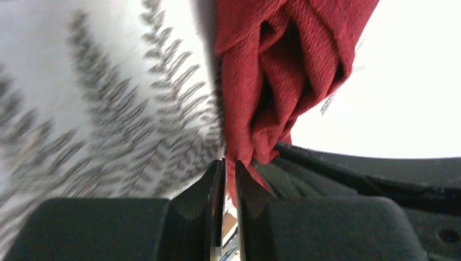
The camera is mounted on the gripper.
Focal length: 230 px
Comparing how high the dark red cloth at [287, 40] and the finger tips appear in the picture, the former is higher.
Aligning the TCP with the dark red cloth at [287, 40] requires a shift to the right.
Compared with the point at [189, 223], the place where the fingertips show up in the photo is higher.
